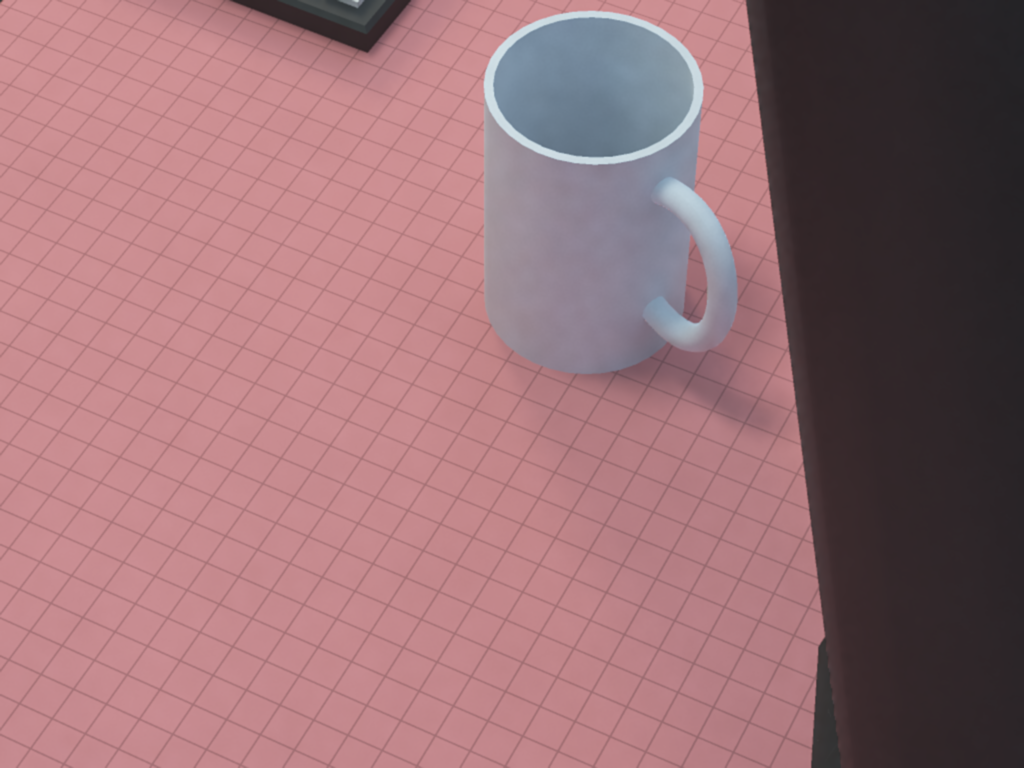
Operator: is the mug at (600, 219) further away than 2000 mm from cam
True or false?
Robot: False.
Operator: Is the surface at (981, 60) or the surface at (156, 121) the nearer one?
Robot: Closer: the surface at (981, 60)
Operator: Can you tell how far the surface at (759, 192) is from the camera?
Robot: The depth is 960 mm.
Operator: whats closer to the camera the surface at (850, 222) or the surface at (692, 45)
Robot: Pretty sure it's the surface at (850, 222).
Operator: At what distance from the camera does the surface at (715, 602) appear?
Robot: That's 842 mm.
Operator: Between the mug at (600, 219) and the surface at (715, 602), what's the distance?
Robot: Looks like 131 mm.
Operator: How far away does the surface at (245, 166) sit from the point where this was shot?
Robot: Depth: 967 mm.
